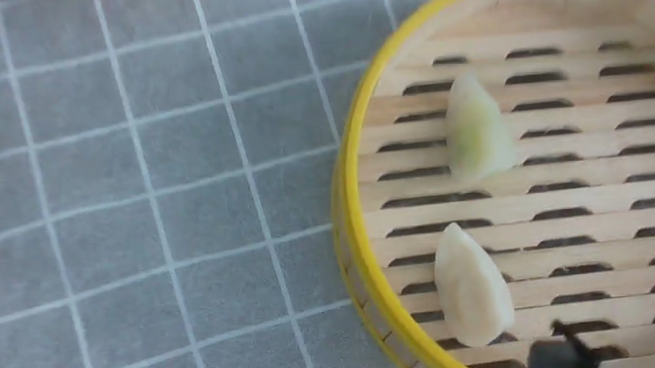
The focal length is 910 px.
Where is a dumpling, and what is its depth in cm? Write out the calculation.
Pixel: (474, 293)
Opposite edges: (446, 228), (491, 341)
Apparent size = √((491 − 446)² + (341 − 228)²) = 122 px
Actual size ≈ 5.5 cm
Depth = focal length × actual size / apparent size = 910 × 5.5 / 122 = 41.0 cm
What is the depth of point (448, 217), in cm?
43.8
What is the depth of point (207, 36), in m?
0.484
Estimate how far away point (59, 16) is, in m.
0.478
